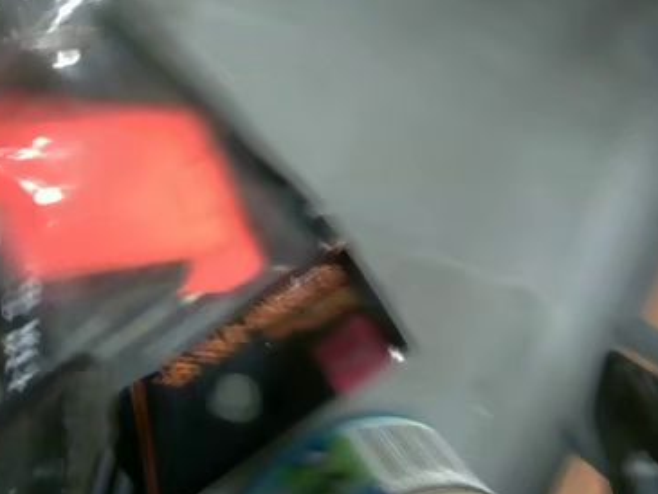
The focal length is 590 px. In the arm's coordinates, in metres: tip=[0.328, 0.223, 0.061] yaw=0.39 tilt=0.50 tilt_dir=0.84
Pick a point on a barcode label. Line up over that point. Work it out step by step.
Barcode label: pixel (411, 462)
Spot straight below the gripper: (261, 282)
Offset right in the picture: about 0.031 m
Offset up in the picture: about -0.046 m
Picture right, in the arm's axes = (cos(yaw), sin(yaw)) = (cos(0.39), sin(0.39)) = (0.925, 0.380)
Picture up, in the arm's axes = (-sin(yaw), cos(yaw)) = (-0.380, 0.925)
Move = offset right * picture right + offset up * picture up = 0.031 * (0.925, 0.380) + (-0.046) * (-0.380, 0.925) = (0.046, -0.031) m
Goal = tip + move = (0.328, 0.223) + (0.046, -0.031) = (0.374, 0.192) m
Distance to move = sqrt(0.046^2 + (-0.031)^2) = 0.055 m
Lined up already (within 0.02 m)? 0.055 >= 0.02, so no
